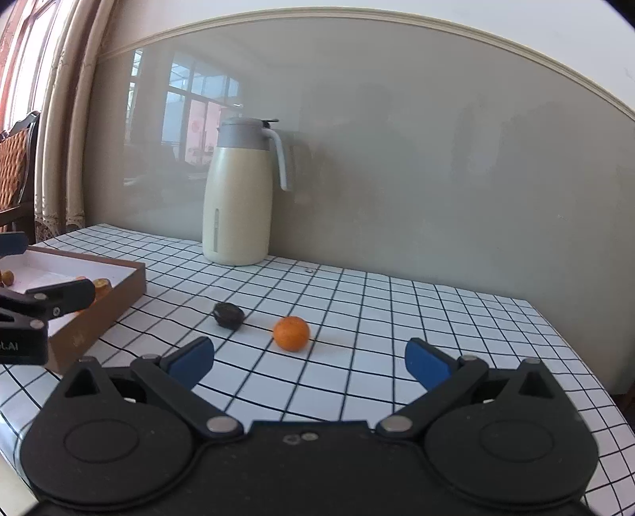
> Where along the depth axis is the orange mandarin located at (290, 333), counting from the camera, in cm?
30.7 cm
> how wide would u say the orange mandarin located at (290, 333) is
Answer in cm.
4.1 cm
